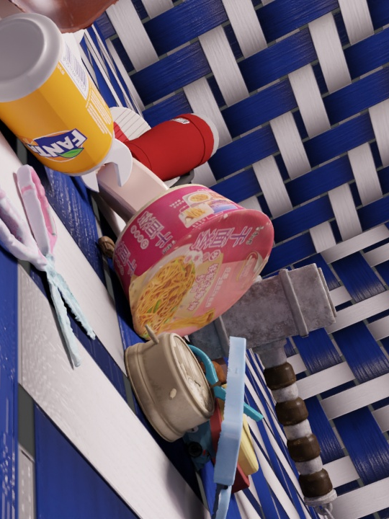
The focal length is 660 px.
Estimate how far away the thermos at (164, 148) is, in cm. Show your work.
Edge pixels: (115, 137), (218, 147)
Physical span across the view ~ 15.5 cm
Span in the image = sqrt((218 - 115)**2 + (147 - 137)**2) = 103 px
Depth = focal length * physical span / span in the image = 660 * 15.5 / 103 = 99.3 cm
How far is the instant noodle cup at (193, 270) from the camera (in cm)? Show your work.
Edge pixels: (112, 257), (269, 256)
Physical span across the view ~ 16.6 cm
Span in the image = sqrt((269 - 112)**2 + (257 - 256)**2) = 157 px
Depth = focal length * physical span / span in the image = 660 * 16.6 / 157 = 69.8 cm
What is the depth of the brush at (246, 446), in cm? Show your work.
Edge pixels: (217, 399), (236, 492)
Physical span across the view ~ 12.0 cm
Span in the image = sqrt((236 - 217)**2 + (492 - 399)**2) = 95 px
Depth = focal length * physical span / span in the image = 660 * 12.0 / 95 = 83.4 cm
